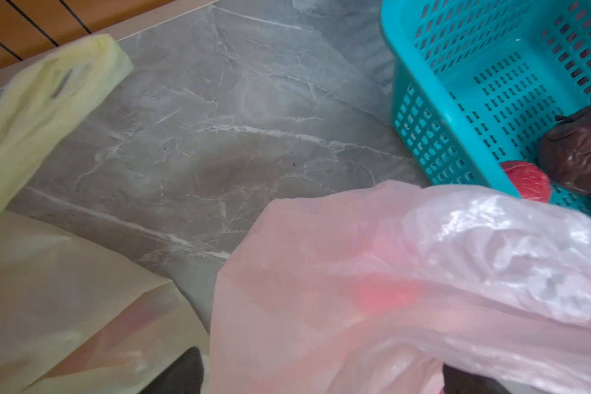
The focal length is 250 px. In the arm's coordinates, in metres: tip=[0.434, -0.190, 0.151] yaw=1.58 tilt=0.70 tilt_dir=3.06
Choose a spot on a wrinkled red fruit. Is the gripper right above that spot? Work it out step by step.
Wrinkled red fruit: at (530, 180)
Going straight down, the gripper lands at: (315, 314)
Offset right in the picture: about 0.178 m
Offset up in the picture: about 0.103 m
Picture right, in the arm's axes = (cos(yaw), sin(yaw)) = (cos(1.58), sin(1.58)) = (-0.009, 1.000)
Picture up, in the arm's axes = (-sin(yaw), cos(yaw)) = (-1.000, -0.009)
Move = offset right * picture right + offset up * picture up = 0.178 * (-0.009, 1.000) + 0.103 * (-1.000, -0.009) = (-0.105, 0.177) m
New position = tip + move = (0.434, -0.190) + (-0.105, 0.177) = (0.329, -0.013) m
Distance to move = sqrt((-0.105)^2 + 0.177^2) = 0.206 m
Lined up (within 0.02 m)? 0.206 >= 0.02, so no
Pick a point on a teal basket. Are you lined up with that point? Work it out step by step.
Teal basket: at (500, 64)
Going straight down, the gripper lands at: (315, 314)
Offset right in the picture: about 0.210 m
Offset up in the picture: about 0.252 m
Picture right, in the arm's axes = (cos(yaw), sin(yaw)) = (cos(1.58), sin(1.58)) = (-0.009, 1.000)
Picture up, in the arm's axes = (-sin(yaw), cos(yaw)) = (-1.000, -0.009)
Move = offset right * picture right + offset up * picture up = 0.210 * (-0.009, 1.000) + 0.252 * (-1.000, -0.009) = (-0.254, 0.208) m
New position = tip + move = (0.434, -0.190) + (-0.254, 0.208) = (0.180, 0.018) m
Distance to move = sqrt((-0.254)^2 + 0.208^2) = 0.328 m
Lined up (within 0.02 m)? 0.328 >= 0.02, so no
